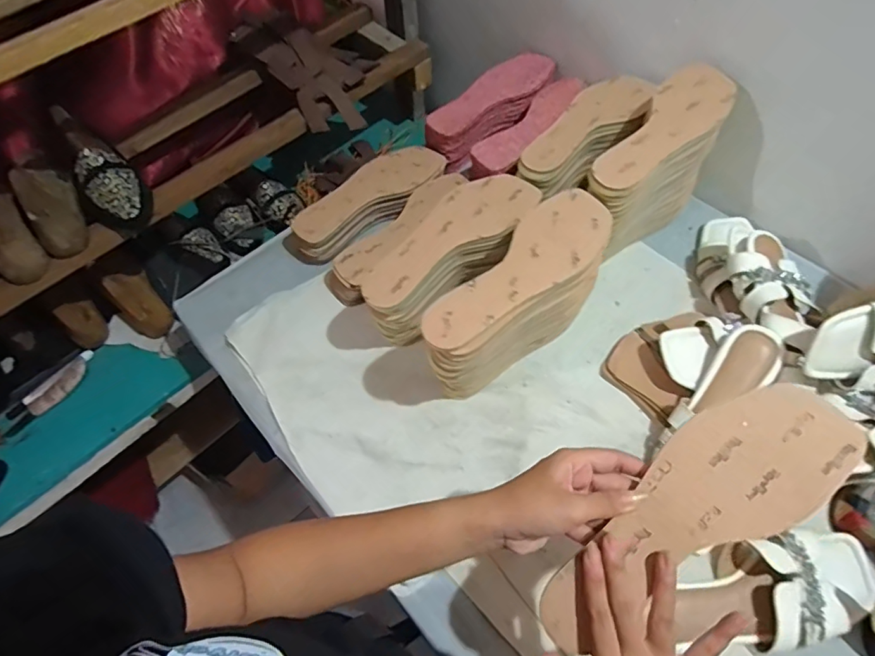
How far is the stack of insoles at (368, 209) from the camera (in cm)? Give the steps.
Edge pixels: (298, 250), (434, 151)
True span ≈ 25.3 cm
Span in pixels = √((434 - 298)² + (250 - 151)²) = 168 px
Focal length ≈ 490 px
Depth = focal length × true span / span in pixels = 490 × 25.3 / 168 = 73.8 cm
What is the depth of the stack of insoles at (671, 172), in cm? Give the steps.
Edge pixels: (736, 95), (604, 253)
True span ≈ 26.8 cm
Span in pixels = √((736 - 604)² + (253 - 95)²) = 206 px
Depth = focal length × true span / span in pixels = 490 × 26.8 / 206 = 63.7 cm
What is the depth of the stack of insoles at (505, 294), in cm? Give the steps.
Edge pixels: (437, 377), (608, 212)
True span ≈ 27.0 cm
Span in pixels = √((608 - 437)² + (377 - 212)²) = 238 px
Depth = focal length × true span / span in pixels = 490 × 27.0 / 238 = 55.6 cm
